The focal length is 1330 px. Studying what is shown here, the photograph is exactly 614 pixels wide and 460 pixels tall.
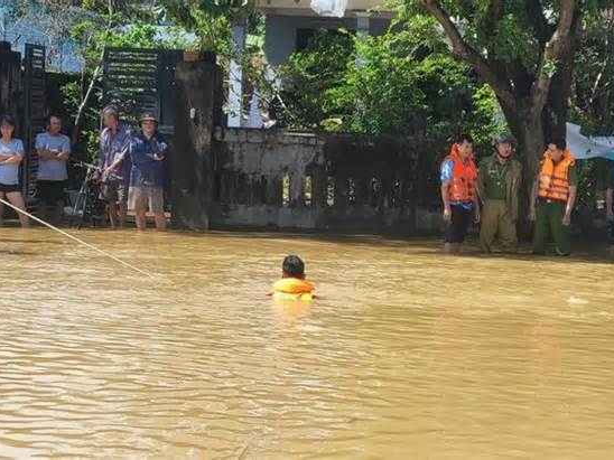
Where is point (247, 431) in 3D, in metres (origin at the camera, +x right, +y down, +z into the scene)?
(-0.25, 0.86, 5.64)

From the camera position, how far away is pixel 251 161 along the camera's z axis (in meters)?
18.9

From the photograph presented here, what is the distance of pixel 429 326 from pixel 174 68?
34.5ft

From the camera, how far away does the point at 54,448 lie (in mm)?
5267

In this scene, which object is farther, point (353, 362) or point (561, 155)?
point (561, 155)

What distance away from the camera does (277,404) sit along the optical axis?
622cm

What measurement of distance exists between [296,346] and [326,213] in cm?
1101

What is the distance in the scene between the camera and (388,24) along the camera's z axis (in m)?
25.3

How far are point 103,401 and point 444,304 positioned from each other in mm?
4627

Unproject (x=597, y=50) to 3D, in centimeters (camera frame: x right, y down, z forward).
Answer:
(451, -278, 2075)

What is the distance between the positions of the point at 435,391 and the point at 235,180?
12.5 m

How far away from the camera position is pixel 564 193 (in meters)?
15.9

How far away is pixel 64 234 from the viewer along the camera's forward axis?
15059mm

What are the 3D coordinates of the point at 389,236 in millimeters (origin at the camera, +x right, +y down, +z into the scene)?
(1119, 91, 18134)

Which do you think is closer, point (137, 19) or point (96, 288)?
point (96, 288)

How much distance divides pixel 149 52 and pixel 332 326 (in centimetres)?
1073

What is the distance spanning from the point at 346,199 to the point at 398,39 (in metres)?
2.51

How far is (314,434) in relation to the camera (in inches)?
222

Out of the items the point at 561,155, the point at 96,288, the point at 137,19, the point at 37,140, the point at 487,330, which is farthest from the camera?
the point at 137,19

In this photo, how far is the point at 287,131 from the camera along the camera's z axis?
1887 centimetres

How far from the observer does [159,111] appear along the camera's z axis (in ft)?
62.1

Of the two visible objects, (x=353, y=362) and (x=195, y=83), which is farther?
(x=195, y=83)

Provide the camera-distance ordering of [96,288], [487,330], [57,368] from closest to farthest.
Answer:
[57,368] → [487,330] → [96,288]
